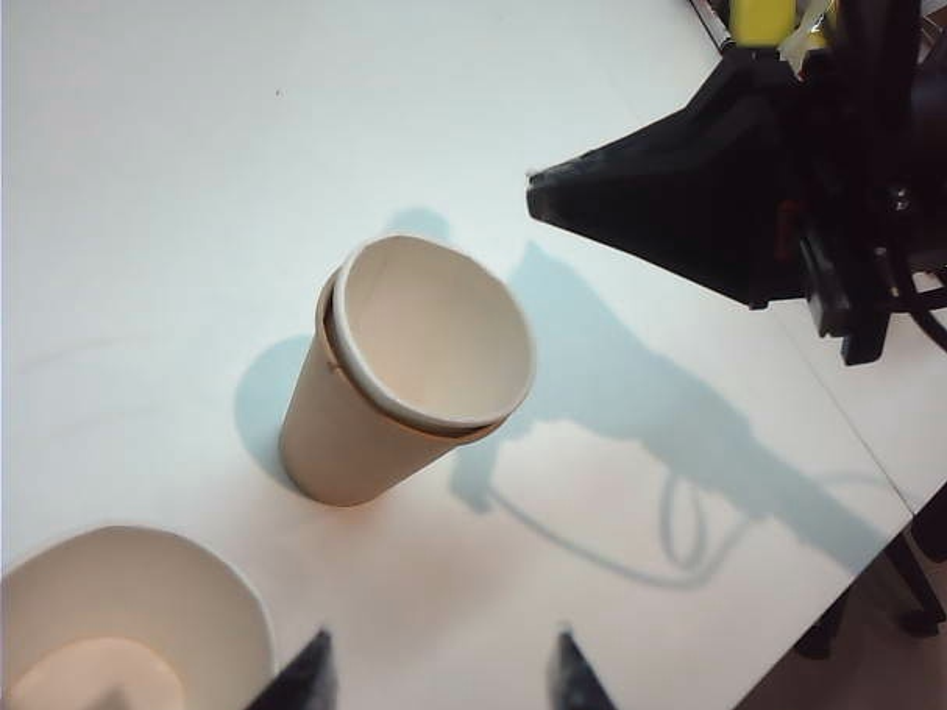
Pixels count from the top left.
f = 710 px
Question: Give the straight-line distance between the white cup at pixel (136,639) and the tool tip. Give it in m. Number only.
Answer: 0.189

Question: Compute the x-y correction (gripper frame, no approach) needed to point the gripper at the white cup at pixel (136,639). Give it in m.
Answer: 0.116 left, then 0.111 down

